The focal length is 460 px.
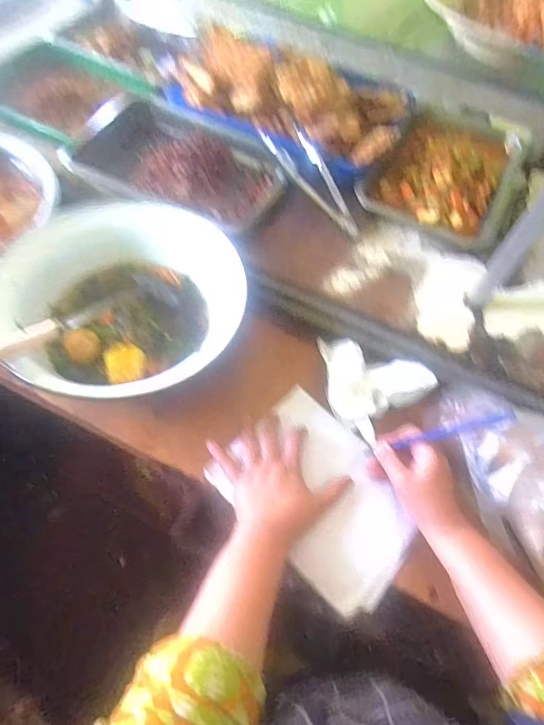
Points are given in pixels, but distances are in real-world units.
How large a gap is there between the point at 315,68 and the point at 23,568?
1125 mm

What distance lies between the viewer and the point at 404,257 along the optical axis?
656 millimetres

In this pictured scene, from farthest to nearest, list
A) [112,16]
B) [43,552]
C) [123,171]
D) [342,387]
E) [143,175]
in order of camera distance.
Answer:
[43,552] → [112,16] → [123,171] → [143,175] → [342,387]

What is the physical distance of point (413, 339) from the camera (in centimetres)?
59.5

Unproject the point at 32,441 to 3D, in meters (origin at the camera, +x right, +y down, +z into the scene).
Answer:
(-0.530, 0.175, 1.026)

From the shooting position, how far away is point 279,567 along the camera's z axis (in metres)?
0.433

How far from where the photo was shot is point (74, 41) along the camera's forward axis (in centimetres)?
82.3

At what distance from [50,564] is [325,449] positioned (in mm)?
826

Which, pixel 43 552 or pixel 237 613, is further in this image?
pixel 43 552

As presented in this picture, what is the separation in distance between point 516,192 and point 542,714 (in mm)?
667

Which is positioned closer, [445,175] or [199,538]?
[199,538]

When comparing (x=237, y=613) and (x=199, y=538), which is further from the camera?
(x=199, y=538)

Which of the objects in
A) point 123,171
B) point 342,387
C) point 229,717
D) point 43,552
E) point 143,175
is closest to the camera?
point 229,717

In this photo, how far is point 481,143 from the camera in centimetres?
73.9

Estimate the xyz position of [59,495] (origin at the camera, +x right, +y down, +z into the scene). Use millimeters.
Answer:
(-490, 307, 1068)

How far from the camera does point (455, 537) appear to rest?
1.491 ft

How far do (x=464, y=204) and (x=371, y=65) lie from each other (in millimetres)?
280

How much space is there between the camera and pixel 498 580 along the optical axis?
1.404 ft

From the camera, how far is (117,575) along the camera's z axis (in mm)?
1106

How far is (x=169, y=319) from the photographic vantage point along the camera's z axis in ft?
2.016

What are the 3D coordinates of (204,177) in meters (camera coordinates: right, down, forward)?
(-0.099, -0.270, 0.674)

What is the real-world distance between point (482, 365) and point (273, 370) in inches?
10.31

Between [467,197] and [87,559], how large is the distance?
3.565ft
